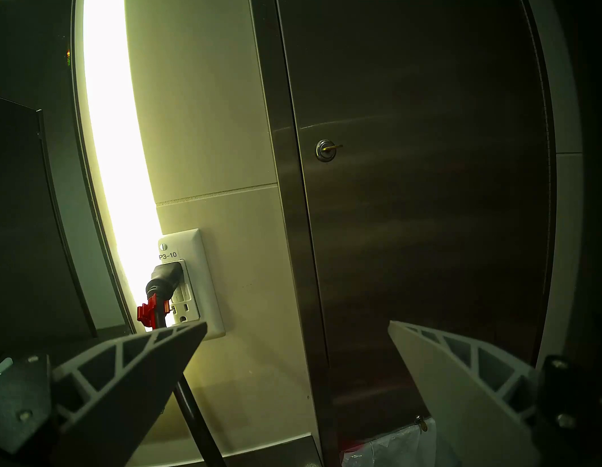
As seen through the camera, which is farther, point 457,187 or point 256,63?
point 457,187

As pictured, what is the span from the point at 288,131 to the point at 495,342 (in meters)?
0.455

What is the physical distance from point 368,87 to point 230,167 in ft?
0.544

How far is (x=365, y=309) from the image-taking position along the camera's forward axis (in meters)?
0.331

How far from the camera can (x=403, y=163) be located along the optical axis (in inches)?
12.10

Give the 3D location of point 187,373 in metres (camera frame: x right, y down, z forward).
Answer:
(-0.129, 0.159, 0.290)

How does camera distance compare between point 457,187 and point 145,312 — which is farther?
point 457,187

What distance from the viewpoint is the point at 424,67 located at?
11.66 inches

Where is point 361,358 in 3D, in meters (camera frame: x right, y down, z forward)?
(0.082, 0.167, 0.354)

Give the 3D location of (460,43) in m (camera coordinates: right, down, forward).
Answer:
(0.195, -0.234, 0.303)

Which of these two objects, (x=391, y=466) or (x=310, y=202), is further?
(x=391, y=466)

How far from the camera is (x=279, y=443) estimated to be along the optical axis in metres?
0.328

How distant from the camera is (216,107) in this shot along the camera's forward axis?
0.258 m

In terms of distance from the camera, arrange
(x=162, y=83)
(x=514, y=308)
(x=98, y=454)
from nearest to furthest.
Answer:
(x=98, y=454) → (x=162, y=83) → (x=514, y=308)

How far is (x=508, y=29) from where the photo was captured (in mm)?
318

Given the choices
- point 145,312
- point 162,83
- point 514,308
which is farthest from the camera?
point 514,308

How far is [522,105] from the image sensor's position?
34.1cm

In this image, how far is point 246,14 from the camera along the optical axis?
0.815 ft

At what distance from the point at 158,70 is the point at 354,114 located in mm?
197

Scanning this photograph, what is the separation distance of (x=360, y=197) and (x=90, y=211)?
0.256 m

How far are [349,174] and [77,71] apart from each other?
26.4 centimetres

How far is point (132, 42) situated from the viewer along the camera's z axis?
0.230 meters

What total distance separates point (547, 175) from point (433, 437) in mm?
539
